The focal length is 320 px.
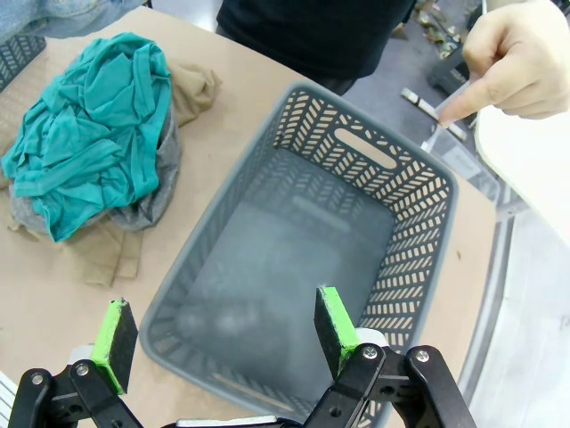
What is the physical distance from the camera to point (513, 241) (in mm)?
1633

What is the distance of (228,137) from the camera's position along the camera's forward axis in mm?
419

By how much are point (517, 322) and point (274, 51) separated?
1.64 m

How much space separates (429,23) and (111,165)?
2.77 metres

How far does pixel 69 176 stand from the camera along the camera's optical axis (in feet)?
0.92

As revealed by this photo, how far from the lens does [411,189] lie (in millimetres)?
387

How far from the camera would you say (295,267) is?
1.271 feet

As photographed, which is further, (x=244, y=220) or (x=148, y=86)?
(x=244, y=220)

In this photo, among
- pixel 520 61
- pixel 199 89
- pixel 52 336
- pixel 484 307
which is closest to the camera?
pixel 520 61

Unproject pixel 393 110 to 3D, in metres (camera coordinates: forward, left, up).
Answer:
(1.711, -0.618, 0.637)

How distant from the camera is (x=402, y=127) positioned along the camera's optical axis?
1686 millimetres

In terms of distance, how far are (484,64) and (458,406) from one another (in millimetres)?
217

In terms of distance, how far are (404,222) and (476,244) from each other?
172mm

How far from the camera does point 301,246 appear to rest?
396 mm

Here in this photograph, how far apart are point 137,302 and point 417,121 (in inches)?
71.69

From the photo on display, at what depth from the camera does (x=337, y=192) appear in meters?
0.43

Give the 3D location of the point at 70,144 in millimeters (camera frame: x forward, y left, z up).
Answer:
(278, 222, 79)

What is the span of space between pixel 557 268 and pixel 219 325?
167.4 cm

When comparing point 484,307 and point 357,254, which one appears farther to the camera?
point 484,307

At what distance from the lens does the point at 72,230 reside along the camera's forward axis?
28.9cm

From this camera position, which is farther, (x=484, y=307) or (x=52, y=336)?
(x=484, y=307)

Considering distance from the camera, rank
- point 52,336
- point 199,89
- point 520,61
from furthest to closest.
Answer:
point 199,89 > point 52,336 > point 520,61

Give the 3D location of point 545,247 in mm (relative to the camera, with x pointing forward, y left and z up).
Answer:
(1344, -1410, -140)
